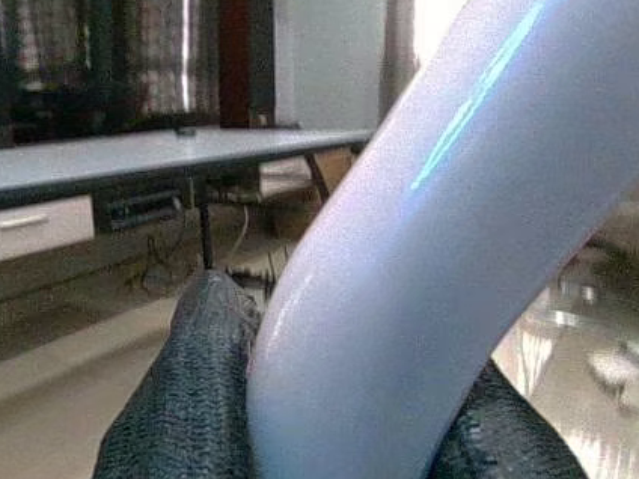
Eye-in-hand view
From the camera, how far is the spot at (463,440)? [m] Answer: approximately 0.064 m
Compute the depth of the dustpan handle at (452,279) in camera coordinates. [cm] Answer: approximately 6.3 cm
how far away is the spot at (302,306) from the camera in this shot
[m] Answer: approximately 0.067 m
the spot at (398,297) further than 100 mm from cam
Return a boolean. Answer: false
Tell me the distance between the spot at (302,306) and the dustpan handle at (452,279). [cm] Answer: approximately 1.6 cm
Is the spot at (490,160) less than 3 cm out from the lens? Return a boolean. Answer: false
